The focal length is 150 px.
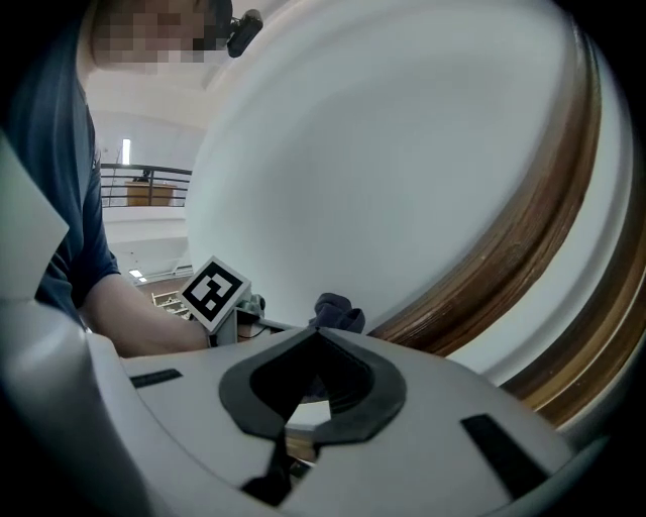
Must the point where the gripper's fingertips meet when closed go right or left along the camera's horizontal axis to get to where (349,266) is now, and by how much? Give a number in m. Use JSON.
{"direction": "right", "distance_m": 0.051}

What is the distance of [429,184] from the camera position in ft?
0.565

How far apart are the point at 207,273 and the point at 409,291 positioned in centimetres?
26.4

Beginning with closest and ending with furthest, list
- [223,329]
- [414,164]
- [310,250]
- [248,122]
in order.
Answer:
[223,329]
[414,164]
[310,250]
[248,122]

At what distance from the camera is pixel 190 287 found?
0.430ft

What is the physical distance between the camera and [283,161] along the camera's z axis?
0.968 ft

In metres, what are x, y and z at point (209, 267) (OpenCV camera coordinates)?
(-0.129, 0.013, 0.150)

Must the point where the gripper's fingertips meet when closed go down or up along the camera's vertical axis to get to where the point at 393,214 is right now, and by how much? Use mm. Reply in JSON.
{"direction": "up", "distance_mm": 112}

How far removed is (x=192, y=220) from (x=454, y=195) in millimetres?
977

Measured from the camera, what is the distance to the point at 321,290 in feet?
0.930

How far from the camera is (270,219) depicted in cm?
33.2

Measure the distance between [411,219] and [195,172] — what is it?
0.950 m

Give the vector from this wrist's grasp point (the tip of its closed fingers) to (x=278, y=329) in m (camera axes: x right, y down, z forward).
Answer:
(-0.039, 0.023, 0.037)

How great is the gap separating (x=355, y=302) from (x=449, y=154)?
267 millimetres

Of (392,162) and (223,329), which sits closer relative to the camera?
(223,329)

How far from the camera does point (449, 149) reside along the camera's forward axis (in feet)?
0.486

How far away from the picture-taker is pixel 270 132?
1.007ft

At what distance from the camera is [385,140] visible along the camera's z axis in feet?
0.630

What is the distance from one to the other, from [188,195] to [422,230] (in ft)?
3.466

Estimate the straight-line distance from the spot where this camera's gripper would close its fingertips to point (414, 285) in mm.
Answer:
167

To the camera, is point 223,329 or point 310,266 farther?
point 310,266

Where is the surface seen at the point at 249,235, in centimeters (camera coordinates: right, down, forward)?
(-19.4, -5.3, 37.8)

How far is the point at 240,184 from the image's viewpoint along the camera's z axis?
381 mm

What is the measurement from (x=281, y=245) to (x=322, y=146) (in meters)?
0.215

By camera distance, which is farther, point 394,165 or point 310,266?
point 310,266

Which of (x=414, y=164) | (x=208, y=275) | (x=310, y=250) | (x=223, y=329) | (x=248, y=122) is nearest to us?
(x=223, y=329)

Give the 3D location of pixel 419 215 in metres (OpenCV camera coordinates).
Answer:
(0.132, -0.055, 0.186)
